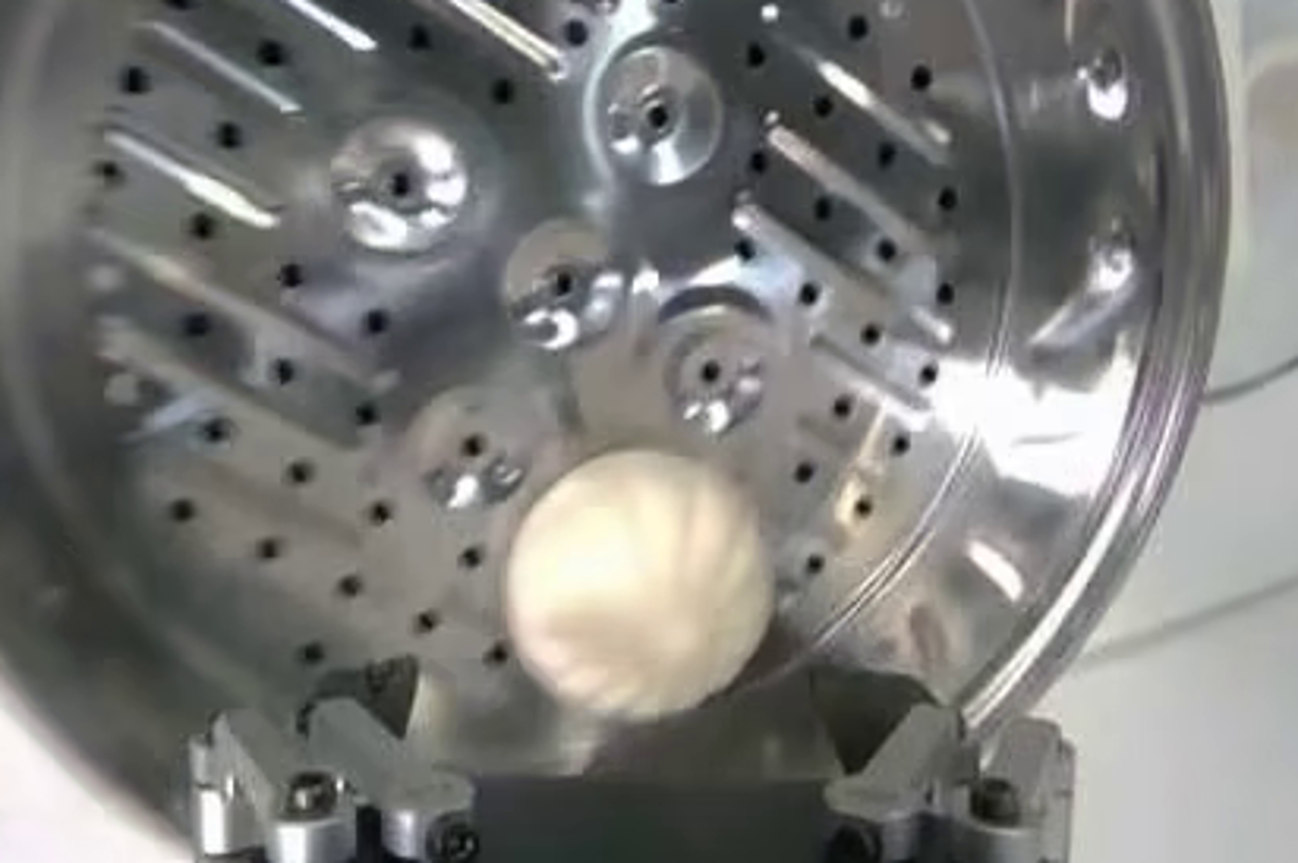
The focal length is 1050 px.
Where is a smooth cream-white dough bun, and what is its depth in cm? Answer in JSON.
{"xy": [637, 559], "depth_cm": 27.2}
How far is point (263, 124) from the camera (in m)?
0.257
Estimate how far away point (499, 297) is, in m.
0.282
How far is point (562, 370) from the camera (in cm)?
29.2
